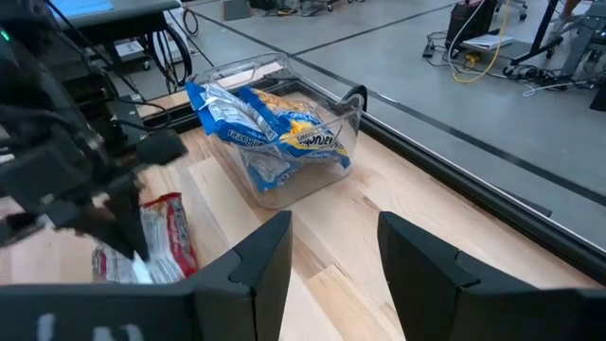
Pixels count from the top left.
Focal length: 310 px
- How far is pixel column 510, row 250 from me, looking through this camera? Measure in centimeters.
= 31.8
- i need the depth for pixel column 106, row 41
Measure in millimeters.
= 737
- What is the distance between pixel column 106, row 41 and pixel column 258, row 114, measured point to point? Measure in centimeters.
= 62.5
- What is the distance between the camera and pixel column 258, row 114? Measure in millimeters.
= 356
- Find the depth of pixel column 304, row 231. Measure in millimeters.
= 356
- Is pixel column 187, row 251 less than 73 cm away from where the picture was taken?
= yes
